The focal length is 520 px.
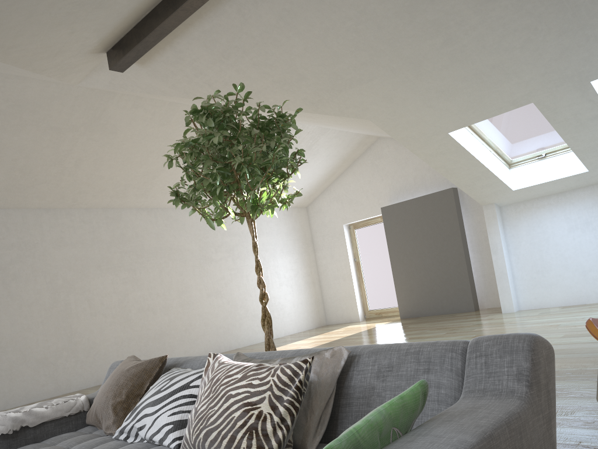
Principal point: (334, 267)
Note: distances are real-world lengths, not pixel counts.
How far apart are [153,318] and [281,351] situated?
7.31 metres

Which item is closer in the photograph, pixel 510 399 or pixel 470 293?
pixel 510 399

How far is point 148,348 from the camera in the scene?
8653 millimetres

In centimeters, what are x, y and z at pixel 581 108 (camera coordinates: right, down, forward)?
(271, -174, 568)

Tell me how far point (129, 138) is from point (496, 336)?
6.93m

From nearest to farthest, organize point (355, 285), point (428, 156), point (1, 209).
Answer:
point (428, 156) < point (1, 209) < point (355, 285)

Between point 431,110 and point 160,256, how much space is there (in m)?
5.45

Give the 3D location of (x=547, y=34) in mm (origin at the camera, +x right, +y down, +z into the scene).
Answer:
(1930, -2116, 4705)

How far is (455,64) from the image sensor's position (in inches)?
204

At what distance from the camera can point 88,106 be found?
251 inches

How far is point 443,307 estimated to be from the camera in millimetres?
9599

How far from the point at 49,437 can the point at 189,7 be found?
11.9ft

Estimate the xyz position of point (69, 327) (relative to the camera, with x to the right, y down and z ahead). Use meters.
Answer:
(-3.98, 0.89, 7.78)

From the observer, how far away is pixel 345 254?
1143cm

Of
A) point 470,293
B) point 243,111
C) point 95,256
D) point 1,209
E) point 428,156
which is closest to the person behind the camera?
point 243,111

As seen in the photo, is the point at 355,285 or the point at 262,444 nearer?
the point at 262,444

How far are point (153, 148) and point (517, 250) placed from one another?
225 inches

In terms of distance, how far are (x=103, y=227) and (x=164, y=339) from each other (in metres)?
2.11

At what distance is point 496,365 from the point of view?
1.43 m

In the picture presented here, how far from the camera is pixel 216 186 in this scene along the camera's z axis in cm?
256

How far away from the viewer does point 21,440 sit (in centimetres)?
249

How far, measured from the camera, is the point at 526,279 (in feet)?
26.3
